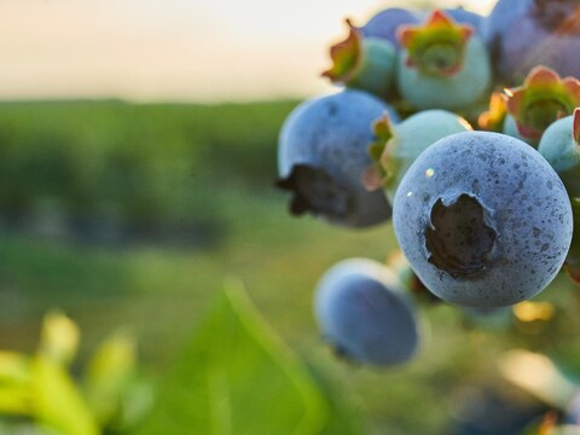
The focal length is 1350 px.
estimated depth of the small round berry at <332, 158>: 5.5 inches
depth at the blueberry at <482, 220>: 4.4 inches
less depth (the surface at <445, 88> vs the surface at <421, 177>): The surface at <421, 177>
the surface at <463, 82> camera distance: 5.5 inches
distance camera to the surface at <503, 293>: 4.5 inches
